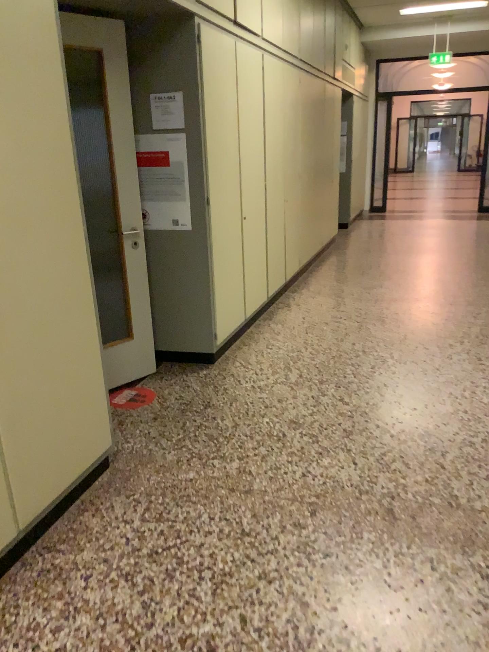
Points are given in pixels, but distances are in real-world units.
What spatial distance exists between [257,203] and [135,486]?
266 centimetres

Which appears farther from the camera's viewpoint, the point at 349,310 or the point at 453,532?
the point at 349,310

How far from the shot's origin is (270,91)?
4539 millimetres

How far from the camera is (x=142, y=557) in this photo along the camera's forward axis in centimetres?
204

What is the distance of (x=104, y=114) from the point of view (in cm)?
340

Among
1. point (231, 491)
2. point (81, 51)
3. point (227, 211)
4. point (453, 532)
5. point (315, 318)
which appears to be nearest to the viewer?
point (453, 532)

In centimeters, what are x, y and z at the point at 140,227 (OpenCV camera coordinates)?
(-65, -58, 339)

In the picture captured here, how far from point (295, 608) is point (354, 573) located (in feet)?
0.89

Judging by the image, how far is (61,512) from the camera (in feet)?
7.39

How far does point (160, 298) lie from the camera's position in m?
3.71

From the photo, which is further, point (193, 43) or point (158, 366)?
point (158, 366)

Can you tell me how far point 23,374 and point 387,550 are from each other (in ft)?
4.93

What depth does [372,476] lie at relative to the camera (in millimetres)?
2500

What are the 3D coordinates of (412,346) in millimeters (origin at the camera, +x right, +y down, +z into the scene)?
(1266, 206, 4039)

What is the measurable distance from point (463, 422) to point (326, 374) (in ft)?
3.15

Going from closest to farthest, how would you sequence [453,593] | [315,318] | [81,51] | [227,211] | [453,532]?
1. [453,593]
2. [453,532]
3. [81,51]
4. [227,211]
5. [315,318]

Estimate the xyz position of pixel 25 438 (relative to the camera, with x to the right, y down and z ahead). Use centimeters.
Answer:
(-79, 43, 196)

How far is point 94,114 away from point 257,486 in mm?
2548

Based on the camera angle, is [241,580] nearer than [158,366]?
Yes

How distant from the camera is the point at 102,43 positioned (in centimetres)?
299

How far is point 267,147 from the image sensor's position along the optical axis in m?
4.57

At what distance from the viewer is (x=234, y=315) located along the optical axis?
4129mm

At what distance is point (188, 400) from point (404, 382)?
1.39m
